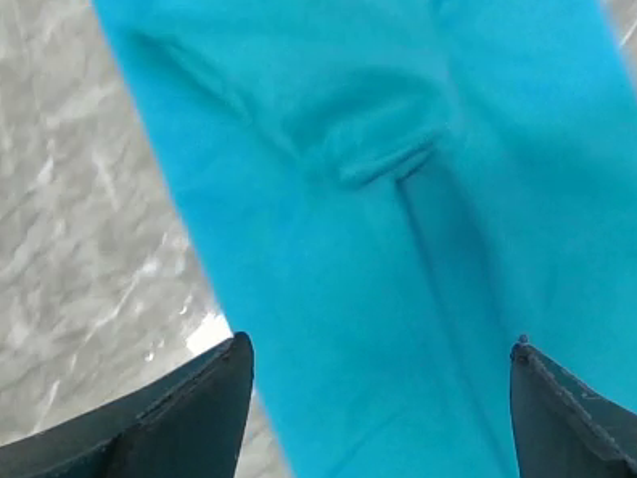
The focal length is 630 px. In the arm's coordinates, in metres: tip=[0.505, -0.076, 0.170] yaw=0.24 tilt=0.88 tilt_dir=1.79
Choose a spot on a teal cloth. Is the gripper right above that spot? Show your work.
Teal cloth: at (404, 140)
Going straight down, the gripper lands at: (387, 316)
Gap right in the picture ≈ 0.006 m
Gap up in the picture ≈ 0.081 m
Picture right, in the arm's axes = (cos(yaw), sin(yaw)) = (cos(0.24), sin(0.24)) = (0.971, 0.238)
Picture up, in the arm's axes = (-sin(yaw), cos(yaw)) = (-0.238, 0.971)
Move = gap right × picture right + gap up × picture up = 0.006 × (0.971, 0.238) + 0.081 × (-0.238, 0.971) = (-0.013, 0.080) m
Target = tip + move = (0.505, -0.076) + (-0.013, 0.080) = (0.492, 0.004) m
Distance to move = √((-0.013)² + 0.080²) = 0.081 m
Lined up (within 0.02 m)? 0.081 ≥ 0.02, so no
